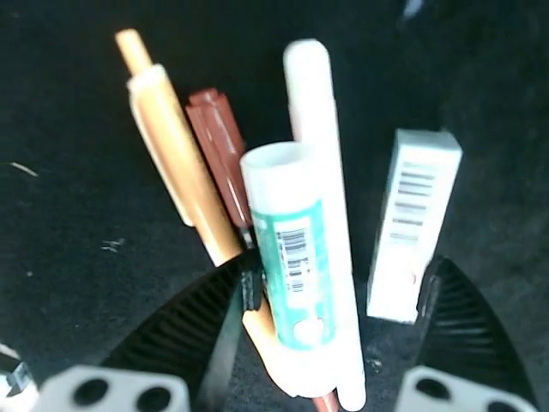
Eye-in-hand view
the small white boxed eraser width estimate ... 0.7 inches
the small white boxed eraser len ... 2.6 inches
spatial distance the long white plastic pen at (316, 129) to the teal label at (292, 249) ... 1.4 inches
